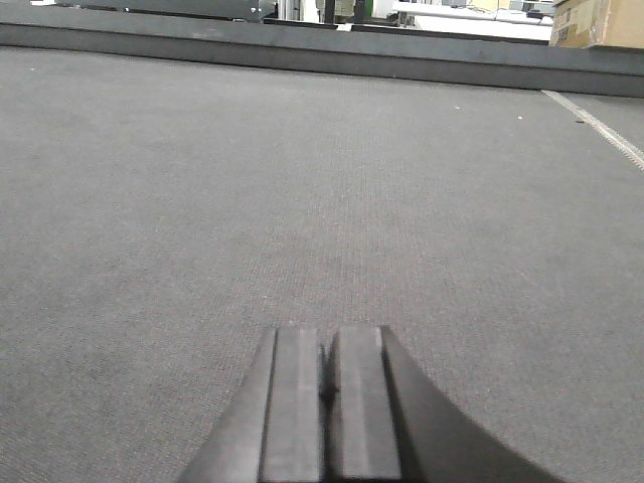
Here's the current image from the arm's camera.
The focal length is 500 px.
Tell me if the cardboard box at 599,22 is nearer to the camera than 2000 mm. Yep.
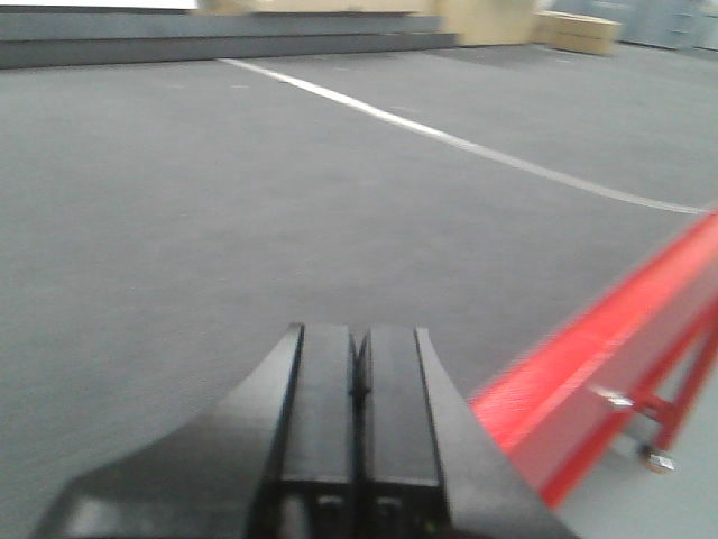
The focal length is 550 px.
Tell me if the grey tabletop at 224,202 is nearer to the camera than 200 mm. Nope.
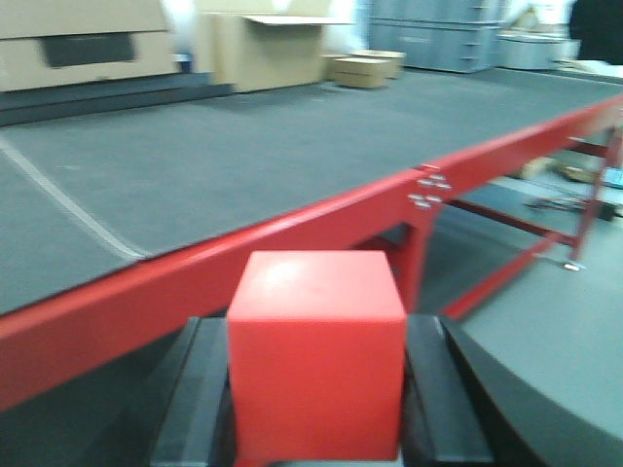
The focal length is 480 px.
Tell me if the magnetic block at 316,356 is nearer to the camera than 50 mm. Nope.
